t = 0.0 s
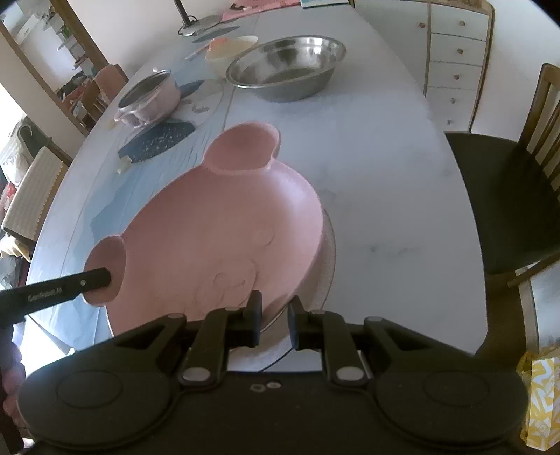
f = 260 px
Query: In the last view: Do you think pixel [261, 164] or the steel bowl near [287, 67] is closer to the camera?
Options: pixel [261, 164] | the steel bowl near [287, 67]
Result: pixel [261, 164]
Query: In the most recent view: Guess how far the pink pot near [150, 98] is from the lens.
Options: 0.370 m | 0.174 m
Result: 0.370 m
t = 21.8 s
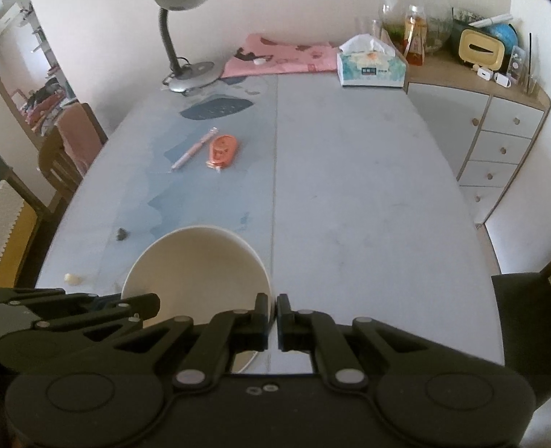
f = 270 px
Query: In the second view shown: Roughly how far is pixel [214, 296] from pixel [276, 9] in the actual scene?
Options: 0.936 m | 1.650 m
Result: 0.936 m
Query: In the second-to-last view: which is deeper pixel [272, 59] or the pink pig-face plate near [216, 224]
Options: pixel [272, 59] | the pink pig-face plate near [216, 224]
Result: pixel [272, 59]
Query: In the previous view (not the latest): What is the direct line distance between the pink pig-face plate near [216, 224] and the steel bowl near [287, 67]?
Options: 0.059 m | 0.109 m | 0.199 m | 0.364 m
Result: 0.364 m
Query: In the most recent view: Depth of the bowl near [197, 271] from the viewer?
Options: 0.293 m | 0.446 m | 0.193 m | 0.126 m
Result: 0.193 m
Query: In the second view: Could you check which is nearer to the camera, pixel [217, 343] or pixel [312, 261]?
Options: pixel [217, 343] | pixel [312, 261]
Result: pixel [217, 343]
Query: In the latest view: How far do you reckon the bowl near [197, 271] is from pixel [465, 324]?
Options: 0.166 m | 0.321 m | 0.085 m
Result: 0.321 m
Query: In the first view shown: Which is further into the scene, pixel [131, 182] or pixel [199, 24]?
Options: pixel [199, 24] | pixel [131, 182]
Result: pixel [199, 24]
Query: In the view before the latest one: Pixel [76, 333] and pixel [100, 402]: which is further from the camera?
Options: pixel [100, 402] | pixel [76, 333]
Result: pixel [76, 333]
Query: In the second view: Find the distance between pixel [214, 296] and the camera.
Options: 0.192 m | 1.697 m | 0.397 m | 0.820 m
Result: 0.192 m
